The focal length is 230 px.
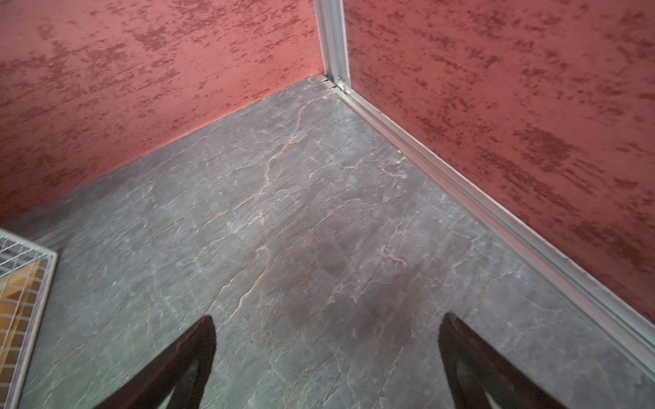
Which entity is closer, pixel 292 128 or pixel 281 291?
pixel 281 291

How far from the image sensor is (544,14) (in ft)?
0.51

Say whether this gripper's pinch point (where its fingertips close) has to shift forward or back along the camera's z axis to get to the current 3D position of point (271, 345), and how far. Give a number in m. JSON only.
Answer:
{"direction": "forward", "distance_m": 0.078}

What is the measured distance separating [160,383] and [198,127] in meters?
0.39

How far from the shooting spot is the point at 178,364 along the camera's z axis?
7.3 centimetres

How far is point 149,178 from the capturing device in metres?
0.32

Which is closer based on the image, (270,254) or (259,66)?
(270,254)

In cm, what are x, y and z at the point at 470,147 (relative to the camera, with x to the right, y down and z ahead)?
(16.4, -5.3, 25.7)

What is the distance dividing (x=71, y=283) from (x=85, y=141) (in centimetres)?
20.1

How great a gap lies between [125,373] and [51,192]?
13.37 inches

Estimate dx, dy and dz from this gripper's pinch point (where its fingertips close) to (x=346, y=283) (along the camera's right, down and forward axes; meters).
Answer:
(0.020, 0.015, 0.094)

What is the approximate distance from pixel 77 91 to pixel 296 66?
305 mm

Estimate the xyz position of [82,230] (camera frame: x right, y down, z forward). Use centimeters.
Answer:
(-29.8, 3.7, 28.3)

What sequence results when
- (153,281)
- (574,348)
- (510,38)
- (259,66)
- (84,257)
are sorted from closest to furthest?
(574,348)
(510,38)
(153,281)
(84,257)
(259,66)

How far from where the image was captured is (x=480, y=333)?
0.15m

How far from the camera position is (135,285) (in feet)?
0.73

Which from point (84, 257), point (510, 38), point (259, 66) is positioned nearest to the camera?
point (510, 38)

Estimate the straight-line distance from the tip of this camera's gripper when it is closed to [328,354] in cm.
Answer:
8.7

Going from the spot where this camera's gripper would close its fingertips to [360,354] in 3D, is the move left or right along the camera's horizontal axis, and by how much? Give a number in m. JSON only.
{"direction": "right", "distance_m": 0.026}

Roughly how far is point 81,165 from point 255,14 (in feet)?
1.11

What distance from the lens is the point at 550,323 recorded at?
0.15 meters

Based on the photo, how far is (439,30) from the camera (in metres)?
0.23

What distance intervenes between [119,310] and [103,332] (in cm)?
1.8

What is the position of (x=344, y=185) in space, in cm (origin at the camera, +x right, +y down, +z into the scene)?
(2.2, -1.3, 24.6)

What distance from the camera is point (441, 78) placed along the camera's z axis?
0.25m

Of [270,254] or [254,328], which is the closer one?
[254,328]

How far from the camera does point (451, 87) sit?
24.3cm
